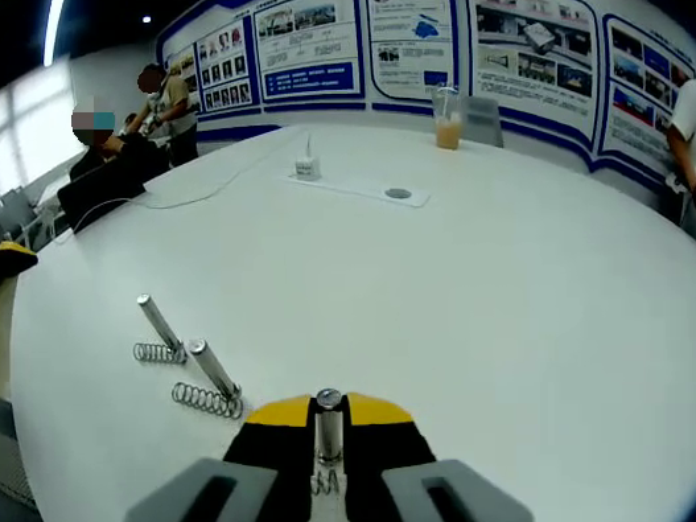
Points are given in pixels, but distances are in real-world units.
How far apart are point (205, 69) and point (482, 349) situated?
3.904m

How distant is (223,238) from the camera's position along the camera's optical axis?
0.337m

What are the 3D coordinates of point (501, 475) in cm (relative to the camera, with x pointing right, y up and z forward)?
(9.6, -12.8, 11.1)

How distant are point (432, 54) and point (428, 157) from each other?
1584 mm

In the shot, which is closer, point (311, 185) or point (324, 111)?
point (311, 185)

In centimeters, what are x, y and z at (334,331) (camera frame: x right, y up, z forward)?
(-1.0, -5.5, 21.4)

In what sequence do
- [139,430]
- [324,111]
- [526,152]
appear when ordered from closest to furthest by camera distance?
[139,430] < [526,152] < [324,111]

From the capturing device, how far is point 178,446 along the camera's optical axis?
12.8 cm

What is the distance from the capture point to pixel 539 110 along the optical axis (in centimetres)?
134.9

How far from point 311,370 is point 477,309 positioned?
0.495 feet

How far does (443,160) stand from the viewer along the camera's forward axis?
23.40 inches

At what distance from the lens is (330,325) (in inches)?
8.62

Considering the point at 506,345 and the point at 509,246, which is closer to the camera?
the point at 506,345

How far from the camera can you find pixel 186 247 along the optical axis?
1.060 ft

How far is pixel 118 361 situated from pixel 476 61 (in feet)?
7.188

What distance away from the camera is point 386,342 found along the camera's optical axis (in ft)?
0.669

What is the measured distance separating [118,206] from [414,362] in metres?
0.720

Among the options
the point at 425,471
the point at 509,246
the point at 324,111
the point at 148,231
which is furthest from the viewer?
the point at 324,111

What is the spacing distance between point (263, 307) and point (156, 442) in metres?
0.149

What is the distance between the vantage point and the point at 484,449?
0.128 metres

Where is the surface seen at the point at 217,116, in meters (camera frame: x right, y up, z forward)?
(-1.656, 1.875, 2.953)

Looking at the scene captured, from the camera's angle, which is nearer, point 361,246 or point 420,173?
point 361,246

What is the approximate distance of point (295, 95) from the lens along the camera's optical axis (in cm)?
228.7
